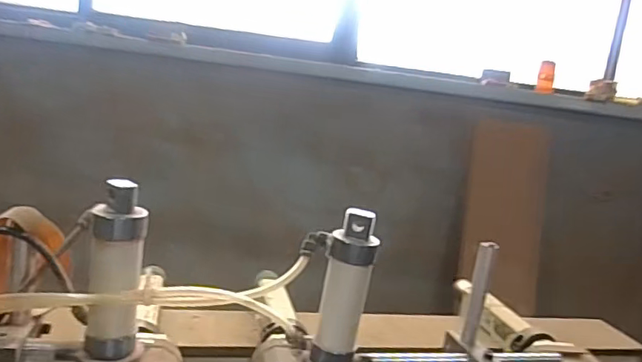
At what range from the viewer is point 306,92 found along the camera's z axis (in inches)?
78.21

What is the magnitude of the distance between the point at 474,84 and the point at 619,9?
1.921 feet

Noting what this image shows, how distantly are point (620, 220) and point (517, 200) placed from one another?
583 mm

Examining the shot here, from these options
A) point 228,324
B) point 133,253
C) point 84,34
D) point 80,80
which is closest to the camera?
point 133,253

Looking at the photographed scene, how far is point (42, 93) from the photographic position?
1.98m

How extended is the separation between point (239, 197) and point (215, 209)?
10.9cm

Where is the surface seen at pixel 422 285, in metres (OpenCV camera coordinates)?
(0.381, 0.389, 1.953)

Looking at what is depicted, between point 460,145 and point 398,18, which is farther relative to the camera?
point 398,18

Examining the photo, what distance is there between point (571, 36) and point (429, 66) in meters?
0.52

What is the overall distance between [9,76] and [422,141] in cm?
155.3

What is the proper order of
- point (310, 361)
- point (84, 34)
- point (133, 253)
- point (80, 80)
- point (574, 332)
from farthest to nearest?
point (80, 80), point (84, 34), point (574, 332), point (310, 361), point (133, 253)

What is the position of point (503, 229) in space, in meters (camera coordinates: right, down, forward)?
(0.618, 0.164, 1.768)

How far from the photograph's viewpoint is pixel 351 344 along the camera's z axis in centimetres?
55.2

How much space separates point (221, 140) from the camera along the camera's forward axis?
6.747 feet

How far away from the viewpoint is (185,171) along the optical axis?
6.783ft

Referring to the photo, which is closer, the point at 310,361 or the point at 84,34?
the point at 310,361

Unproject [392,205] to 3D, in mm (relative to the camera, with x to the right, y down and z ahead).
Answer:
(272, 92, 1986)

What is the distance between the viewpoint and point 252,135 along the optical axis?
6.746 ft

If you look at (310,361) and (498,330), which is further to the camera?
(498,330)

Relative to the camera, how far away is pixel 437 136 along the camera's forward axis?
6.171ft

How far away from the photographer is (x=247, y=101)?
202.8 cm

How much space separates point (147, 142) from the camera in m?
2.06

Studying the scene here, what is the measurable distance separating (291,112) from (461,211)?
73.6 cm
